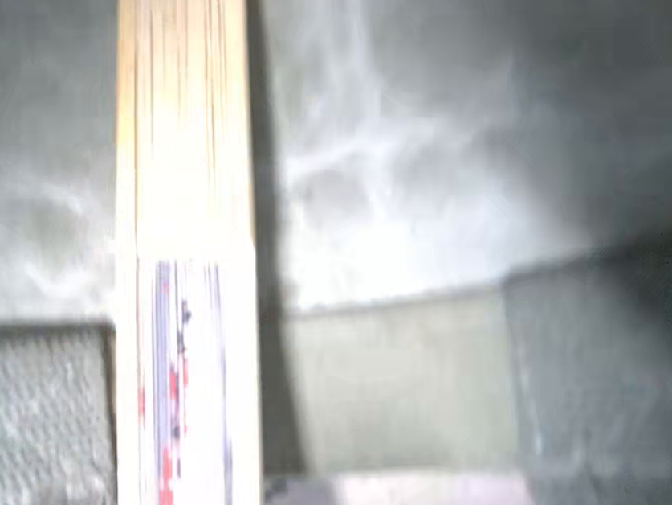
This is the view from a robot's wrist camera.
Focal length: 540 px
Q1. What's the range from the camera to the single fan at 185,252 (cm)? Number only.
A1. 8.3

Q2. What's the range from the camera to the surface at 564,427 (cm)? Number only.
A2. 10.8

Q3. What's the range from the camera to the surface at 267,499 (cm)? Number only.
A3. 10.3

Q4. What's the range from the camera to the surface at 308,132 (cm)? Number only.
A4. 11.1

